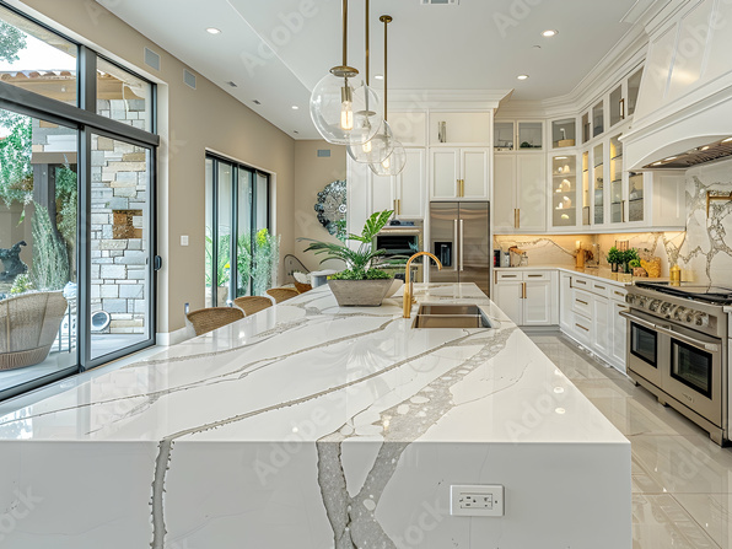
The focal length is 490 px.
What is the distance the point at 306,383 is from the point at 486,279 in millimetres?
4673

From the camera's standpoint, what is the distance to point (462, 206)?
18.5 feet

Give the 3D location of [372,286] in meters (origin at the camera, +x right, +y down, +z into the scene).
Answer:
(0.06, 0.07, 2.61)

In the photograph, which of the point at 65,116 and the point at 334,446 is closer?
the point at 334,446

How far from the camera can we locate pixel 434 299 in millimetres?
3028

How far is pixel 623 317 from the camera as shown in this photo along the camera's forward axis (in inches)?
152

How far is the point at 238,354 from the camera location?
5.21ft

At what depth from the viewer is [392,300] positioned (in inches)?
117

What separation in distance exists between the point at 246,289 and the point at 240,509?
7.12 meters

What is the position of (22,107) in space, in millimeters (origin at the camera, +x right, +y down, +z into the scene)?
(-2404, -1196, 3923)

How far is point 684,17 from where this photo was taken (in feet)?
9.84

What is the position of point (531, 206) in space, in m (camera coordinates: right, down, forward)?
(2.10, -0.85, 5.91)

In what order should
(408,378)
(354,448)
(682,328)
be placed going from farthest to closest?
(682,328)
(408,378)
(354,448)

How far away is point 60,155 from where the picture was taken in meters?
4.35

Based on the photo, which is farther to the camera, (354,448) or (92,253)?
(92,253)

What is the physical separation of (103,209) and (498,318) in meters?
4.07

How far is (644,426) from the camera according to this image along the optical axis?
2830 millimetres

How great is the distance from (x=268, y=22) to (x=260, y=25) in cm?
8

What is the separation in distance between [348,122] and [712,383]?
242 cm

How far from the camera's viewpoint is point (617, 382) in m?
3.80

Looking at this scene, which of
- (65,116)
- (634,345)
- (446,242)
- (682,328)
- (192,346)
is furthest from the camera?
(446,242)

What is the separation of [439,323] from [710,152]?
226 centimetres

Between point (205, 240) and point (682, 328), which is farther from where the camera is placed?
point (205, 240)
